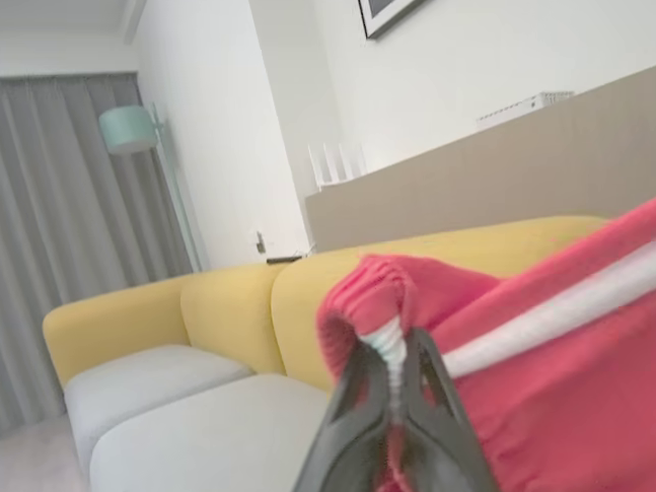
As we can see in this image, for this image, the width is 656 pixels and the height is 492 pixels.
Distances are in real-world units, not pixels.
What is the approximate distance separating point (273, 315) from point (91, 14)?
262.8cm

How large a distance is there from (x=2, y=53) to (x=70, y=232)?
1.106 m

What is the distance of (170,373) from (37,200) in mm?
1978

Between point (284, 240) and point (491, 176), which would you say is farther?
point (284, 240)

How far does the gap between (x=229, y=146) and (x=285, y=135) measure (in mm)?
572

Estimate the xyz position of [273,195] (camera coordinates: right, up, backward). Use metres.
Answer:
(-0.221, 0.207, -2.161)

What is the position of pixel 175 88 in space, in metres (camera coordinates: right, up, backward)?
(-0.822, 0.855, -2.958)

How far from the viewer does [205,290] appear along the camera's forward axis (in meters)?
2.244

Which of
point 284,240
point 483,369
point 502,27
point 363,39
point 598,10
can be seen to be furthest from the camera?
point 284,240

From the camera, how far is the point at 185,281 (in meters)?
2.760

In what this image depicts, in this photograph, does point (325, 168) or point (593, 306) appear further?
point (325, 168)

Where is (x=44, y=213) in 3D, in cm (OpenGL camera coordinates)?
(-172.5, 18.7, -328.8)

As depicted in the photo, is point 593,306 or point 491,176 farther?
point 491,176

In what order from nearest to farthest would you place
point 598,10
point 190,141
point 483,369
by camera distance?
1. point 483,369
2. point 598,10
3. point 190,141

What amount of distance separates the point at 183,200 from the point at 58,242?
2.605 feet

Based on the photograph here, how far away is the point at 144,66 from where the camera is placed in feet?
11.275

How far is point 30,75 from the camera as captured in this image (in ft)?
10.941

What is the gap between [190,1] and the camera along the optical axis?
2474 millimetres

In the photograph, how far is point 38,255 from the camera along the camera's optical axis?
3243mm

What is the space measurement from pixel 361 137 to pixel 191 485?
146.9 cm

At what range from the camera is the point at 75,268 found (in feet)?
10.914

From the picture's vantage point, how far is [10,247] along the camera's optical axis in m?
3.179

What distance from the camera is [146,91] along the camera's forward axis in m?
3.500
